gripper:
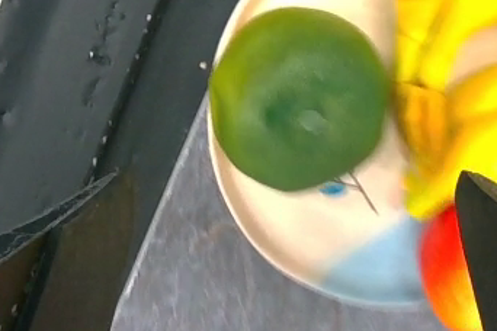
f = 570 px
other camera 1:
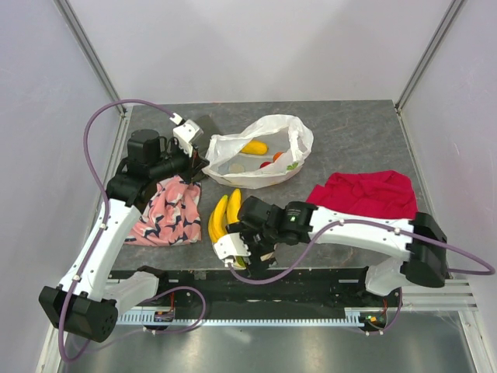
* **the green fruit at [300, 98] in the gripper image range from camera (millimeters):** 208
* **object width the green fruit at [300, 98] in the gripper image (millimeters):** 69
